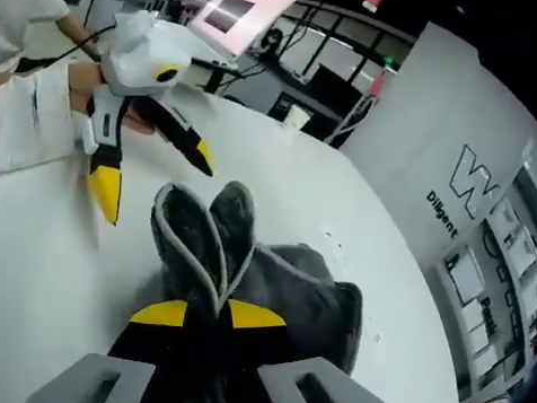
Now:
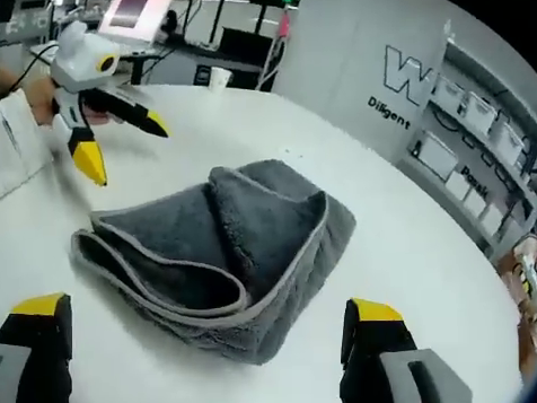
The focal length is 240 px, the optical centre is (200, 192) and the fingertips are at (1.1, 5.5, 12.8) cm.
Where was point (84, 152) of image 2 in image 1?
[100, 180]
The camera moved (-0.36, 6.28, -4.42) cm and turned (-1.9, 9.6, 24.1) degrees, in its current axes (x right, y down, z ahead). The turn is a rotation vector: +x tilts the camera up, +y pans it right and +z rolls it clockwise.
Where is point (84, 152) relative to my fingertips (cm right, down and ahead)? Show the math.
In image 1: (100, 180)
Lens distortion: too large to triangulate
Depth ≈ 22.3 cm
Right of the camera ≈ -11.9 cm
Down from the camera ≈ -4.0 cm
Offset = (right, down, depth) - fingertips = (-11.9, -4.0, 22.3) - (1.1, 5.5, 12.8) = (-13.0, -9.5, 9.5) cm
Would closing now pinch that exact spot? no
